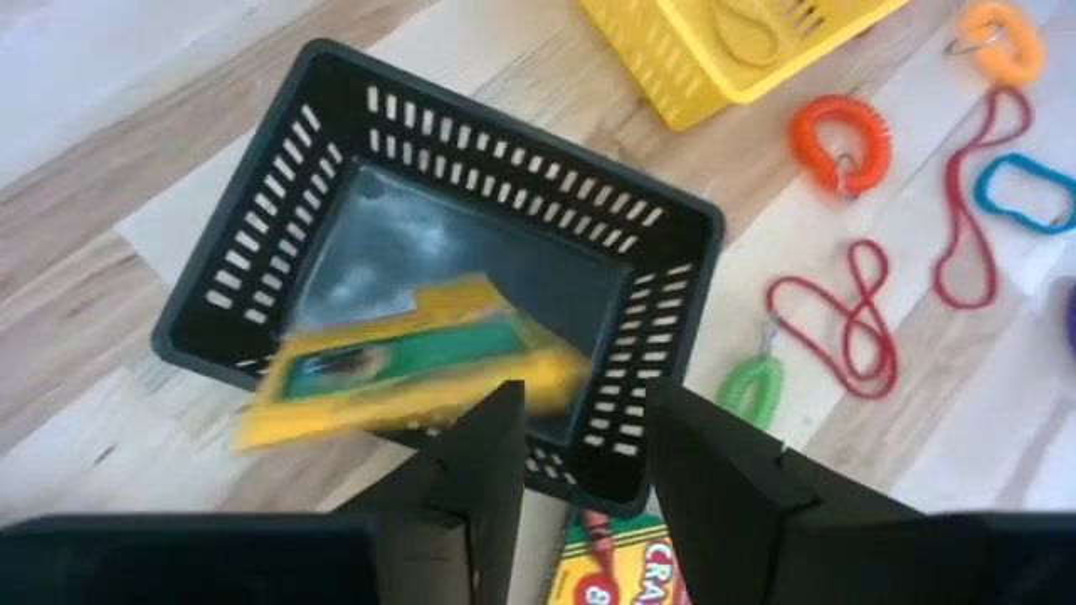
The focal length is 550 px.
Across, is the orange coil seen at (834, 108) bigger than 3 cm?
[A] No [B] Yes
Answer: B
